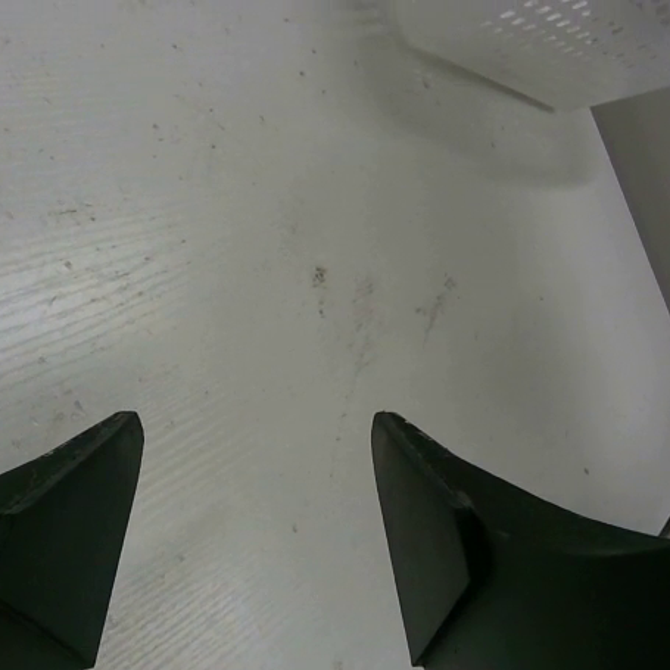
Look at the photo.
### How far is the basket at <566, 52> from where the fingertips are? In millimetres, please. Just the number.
318

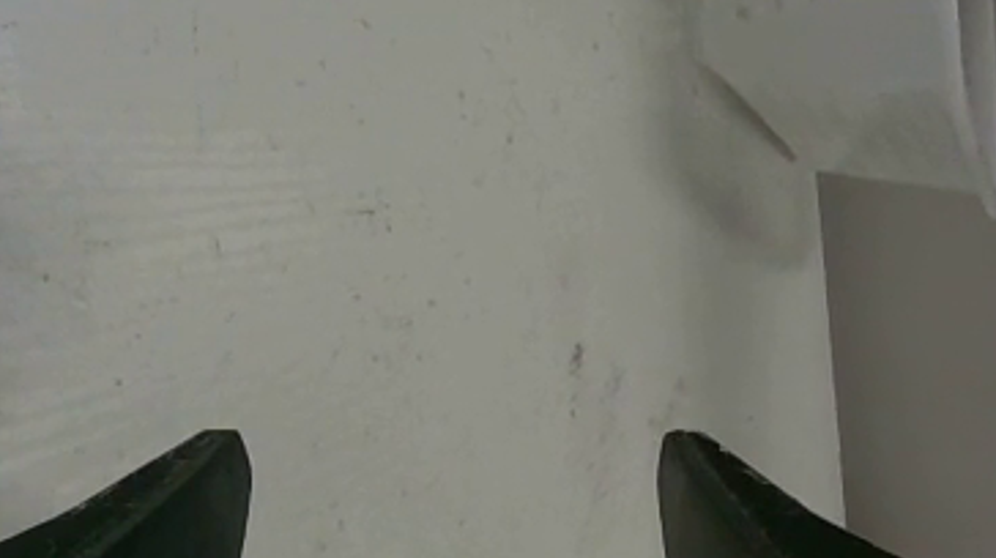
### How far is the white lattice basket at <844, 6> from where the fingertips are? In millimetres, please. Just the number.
319

